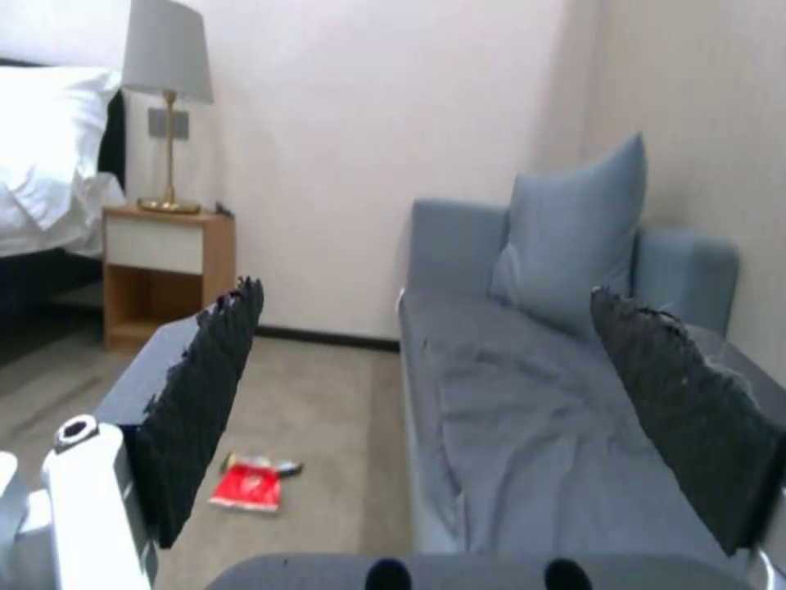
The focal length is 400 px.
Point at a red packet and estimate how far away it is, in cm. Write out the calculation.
Position in the image: (246, 486)
Endpoints: (219, 483), (279, 491)
Span in pixels = √((279 − 219)² + (491 − 483)²) = 61 px
Real span ≈ 15.2 cm
Distance from the camera = focal length × real span / span in pixels = 400 × 15.2 / 61 = 99.7 cm
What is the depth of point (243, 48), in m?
1.782
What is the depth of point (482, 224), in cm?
174.6
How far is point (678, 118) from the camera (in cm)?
126.3
